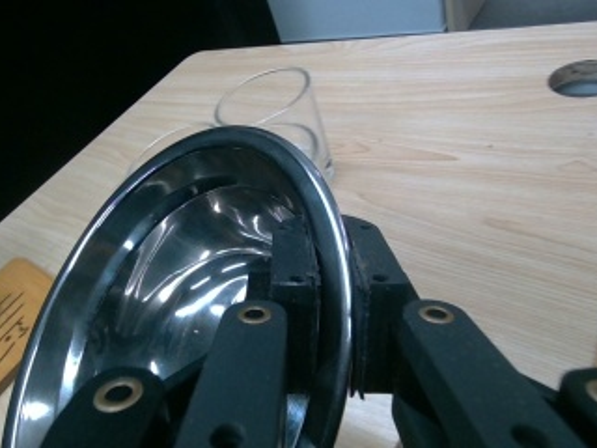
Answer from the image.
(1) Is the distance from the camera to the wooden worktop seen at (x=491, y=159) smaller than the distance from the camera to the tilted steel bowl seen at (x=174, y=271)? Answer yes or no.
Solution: no
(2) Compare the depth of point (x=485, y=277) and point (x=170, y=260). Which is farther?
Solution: point (x=485, y=277)
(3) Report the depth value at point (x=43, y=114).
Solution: about 1.22 m
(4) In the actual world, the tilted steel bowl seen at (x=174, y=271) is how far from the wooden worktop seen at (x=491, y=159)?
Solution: about 0.23 m
